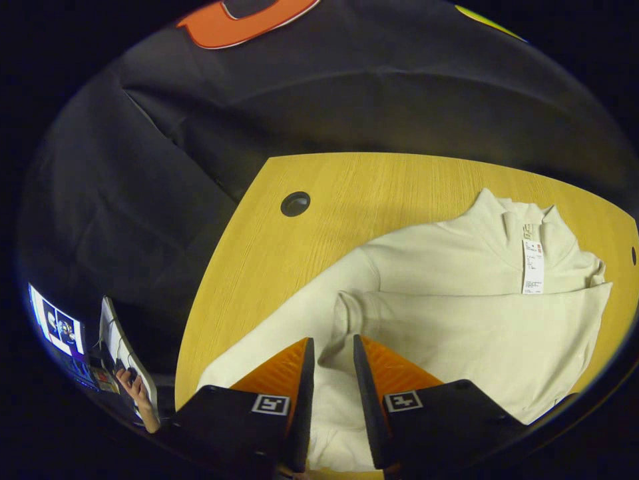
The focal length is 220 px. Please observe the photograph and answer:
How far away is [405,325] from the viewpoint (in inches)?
7.61

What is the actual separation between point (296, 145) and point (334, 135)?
92mm

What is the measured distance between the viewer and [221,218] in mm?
642

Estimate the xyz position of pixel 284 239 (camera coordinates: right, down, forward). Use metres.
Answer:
(-0.054, -0.001, 0.324)

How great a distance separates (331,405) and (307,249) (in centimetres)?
23.3

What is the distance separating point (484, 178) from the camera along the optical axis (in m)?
0.260

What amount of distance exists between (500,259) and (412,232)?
4.86 inches

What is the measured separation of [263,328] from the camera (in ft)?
0.815

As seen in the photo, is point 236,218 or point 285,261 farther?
point 236,218

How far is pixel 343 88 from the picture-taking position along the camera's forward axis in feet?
0.815

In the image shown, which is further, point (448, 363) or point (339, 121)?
point (339, 121)

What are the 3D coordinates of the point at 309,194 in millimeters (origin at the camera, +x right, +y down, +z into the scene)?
(-18, -89, 358)

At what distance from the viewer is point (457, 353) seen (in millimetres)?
159

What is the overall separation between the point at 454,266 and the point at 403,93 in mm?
285

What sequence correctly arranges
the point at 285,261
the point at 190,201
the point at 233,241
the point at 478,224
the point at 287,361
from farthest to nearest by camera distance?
1. the point at 190,201
2. the point at 233,241
3. the point at 285,261
4. the point at 478,224
5. the point at 287,361

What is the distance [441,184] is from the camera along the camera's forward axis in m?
0.282

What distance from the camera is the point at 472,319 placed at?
17.2 centimetres
